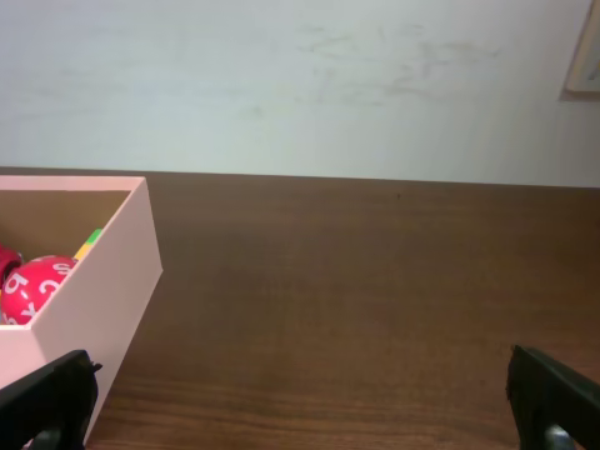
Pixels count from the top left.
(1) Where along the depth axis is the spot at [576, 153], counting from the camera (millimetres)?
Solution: 593
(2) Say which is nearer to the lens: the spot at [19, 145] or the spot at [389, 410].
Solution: spot at [389, 410]
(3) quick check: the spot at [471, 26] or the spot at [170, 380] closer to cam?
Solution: spot at [170, 380]
